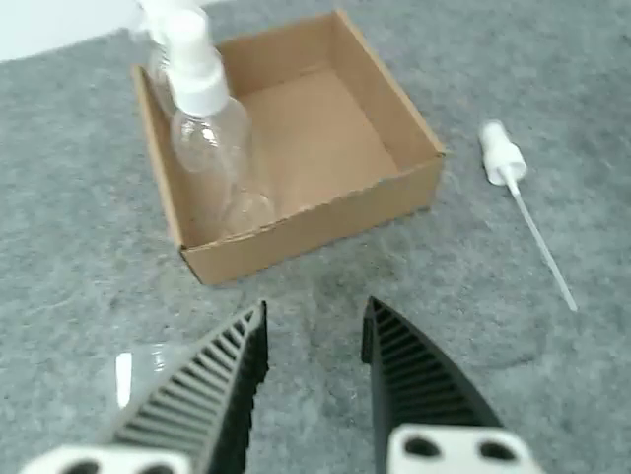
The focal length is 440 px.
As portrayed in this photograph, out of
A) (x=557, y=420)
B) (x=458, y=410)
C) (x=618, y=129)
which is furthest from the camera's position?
(x=618, y=129)

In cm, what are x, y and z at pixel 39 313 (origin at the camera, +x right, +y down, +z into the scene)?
(-16.9, 4.6, 27.6)

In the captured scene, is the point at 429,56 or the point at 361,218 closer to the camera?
the point at 361,218

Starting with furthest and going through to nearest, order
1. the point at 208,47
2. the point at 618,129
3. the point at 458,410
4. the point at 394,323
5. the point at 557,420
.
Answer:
the point at 618,129 > the point at 557,420 > the point at 208,47 > the point at 394,323 > the point at 458,410

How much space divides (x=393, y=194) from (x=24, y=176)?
0.273m

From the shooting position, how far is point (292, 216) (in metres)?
0.238

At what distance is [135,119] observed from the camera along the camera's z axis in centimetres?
35.4

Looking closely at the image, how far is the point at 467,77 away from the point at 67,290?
332 millimetres

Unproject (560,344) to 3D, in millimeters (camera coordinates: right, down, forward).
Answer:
(140, 59, 252)

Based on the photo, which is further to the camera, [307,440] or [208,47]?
[307,440]

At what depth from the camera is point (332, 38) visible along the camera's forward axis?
13.33 inches

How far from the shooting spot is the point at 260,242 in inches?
9.85

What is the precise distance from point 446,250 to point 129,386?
205 mm

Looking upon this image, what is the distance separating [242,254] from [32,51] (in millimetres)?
316

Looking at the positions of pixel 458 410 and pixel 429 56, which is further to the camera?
pixel 429 56

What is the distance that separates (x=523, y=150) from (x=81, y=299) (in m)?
0.315

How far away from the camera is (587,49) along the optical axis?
0.367 metres

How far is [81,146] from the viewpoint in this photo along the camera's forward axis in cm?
34.3

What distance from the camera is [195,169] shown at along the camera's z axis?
231mm

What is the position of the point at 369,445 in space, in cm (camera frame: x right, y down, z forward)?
(2.9, 10.7, 23.3)

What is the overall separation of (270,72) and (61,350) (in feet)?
0.787

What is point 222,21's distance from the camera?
0.411 m

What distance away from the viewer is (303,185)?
313 millimetres
